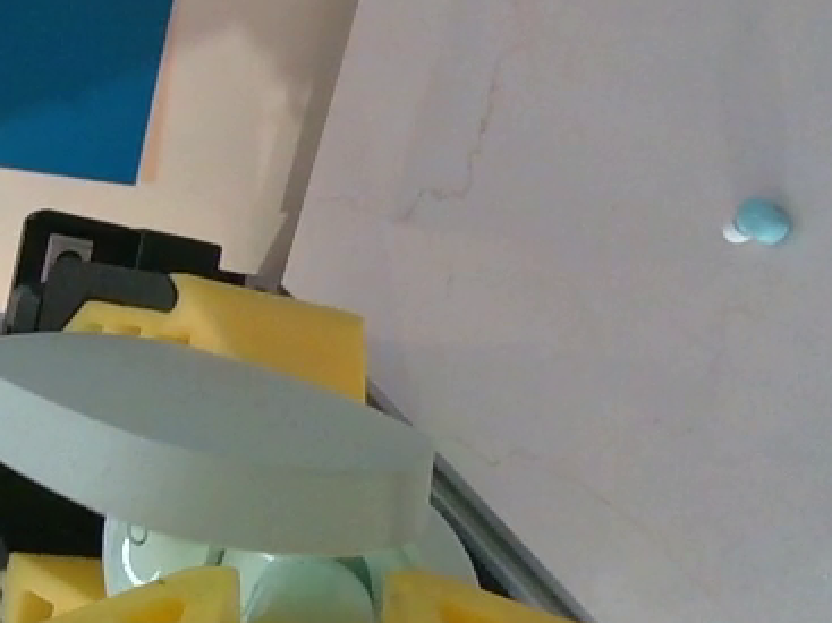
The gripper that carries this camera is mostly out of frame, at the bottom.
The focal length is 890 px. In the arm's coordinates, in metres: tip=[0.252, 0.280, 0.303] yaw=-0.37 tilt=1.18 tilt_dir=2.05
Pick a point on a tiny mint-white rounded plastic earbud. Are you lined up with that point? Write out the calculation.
Tiny mint-white rounded plastic earbud: at (760, 220)
Where the gripper would land if lowered straight down: right of the image
Offset right in the image ≈ -0.130 m
Offset up in the image ≈ 0.114 m
Image right, in the arm's axes = (cos(yaw), sin(yaw)) = (cos(-0.37), sin(-0.37)) = (0.932, -0.362)
Image up, in the arm's axes = (-sin(yaw), cos(yaw)) = (0.362, 0.932)
Move = offset right × image right + offset up × image up = -0.130 × (0.932, -0.362) + 0.114 × (0.362, 0.932) = (-0.080, 0.153) m
Goal = tip + move = (0.252, 0.280) + (-0.080, 0.153) = (0.172, 0.433) m
Distance to move = √((-0.080)² + 0.153²) = 0.173 m
Lined up (within 0.02 m)? 0.173 ≥ 0.02, so no
